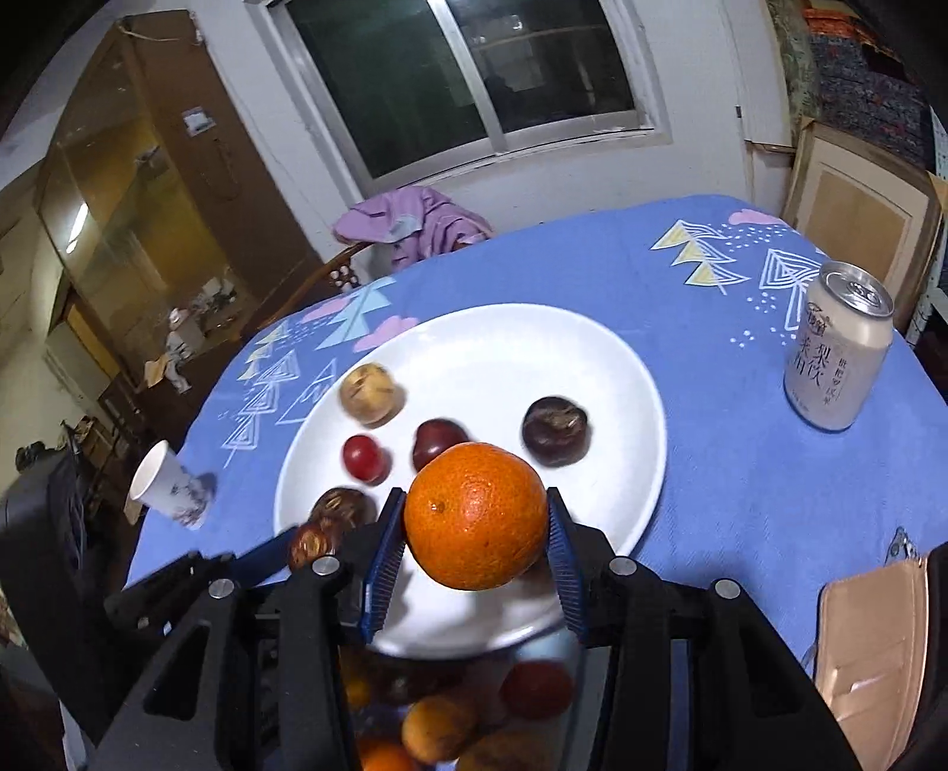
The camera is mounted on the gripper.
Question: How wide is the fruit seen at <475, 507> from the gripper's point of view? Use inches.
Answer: 1.8

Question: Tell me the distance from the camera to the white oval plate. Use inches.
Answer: 11.3

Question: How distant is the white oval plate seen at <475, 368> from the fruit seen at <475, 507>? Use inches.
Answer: 7.6

